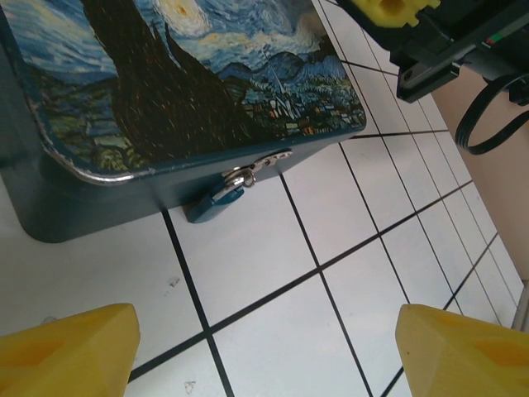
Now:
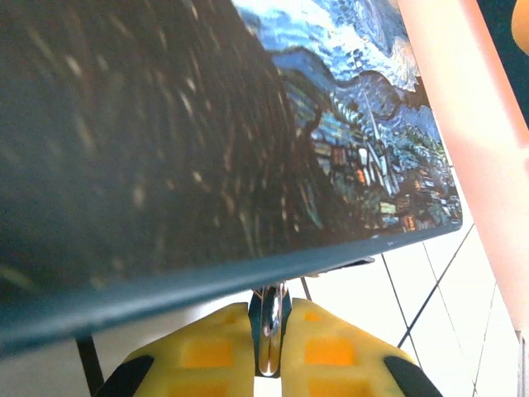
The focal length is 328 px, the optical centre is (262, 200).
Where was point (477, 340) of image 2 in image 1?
[463, 266]
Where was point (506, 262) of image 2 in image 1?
[508, 215]
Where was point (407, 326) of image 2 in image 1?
[378, 231]
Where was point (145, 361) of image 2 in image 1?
on the gripper
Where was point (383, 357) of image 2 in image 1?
on the gripper
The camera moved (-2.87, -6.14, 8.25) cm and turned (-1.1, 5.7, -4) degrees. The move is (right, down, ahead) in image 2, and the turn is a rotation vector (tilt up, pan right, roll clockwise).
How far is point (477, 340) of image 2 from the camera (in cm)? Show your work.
Match in image 1: (463, 266)
Lens distortion: small
With the camera's turn undone = (463, 266) rotated by (1.1, -5.7, 4) degrees = (415, 268)
Disparity in y = 268 - 340 = -72 px
Pixels from centre = 268 - 200 = 68 px
Depth = (focal length * move down - pixels from centre * move ahead) / disparity = (328 * (-6.14) - 68 * 8.25) / (-72) = (-2013.92 - 561) / (-72) = -2574.92 / (-72) = 35.8 cm
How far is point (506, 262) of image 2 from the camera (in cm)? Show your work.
Match in image 1: (508, 215)
Lens distortion: small
With the camera's turn undone = (508, 215) rotated by (1.1, -5.7, 4) degrees = (459, 223)
Disparity in x = 459 - 506 = -47 px
Pixels from centre = 459 - 262 = 197 px
Depth = (focal length * move right - pixels from centre * move ahead) / disparity = (328 * (-2.87) - 197 * 8.25) / (-47) = (-941.36 - 1625.25) / (-47) = -2566.61 / (-47) = 54.6 cm
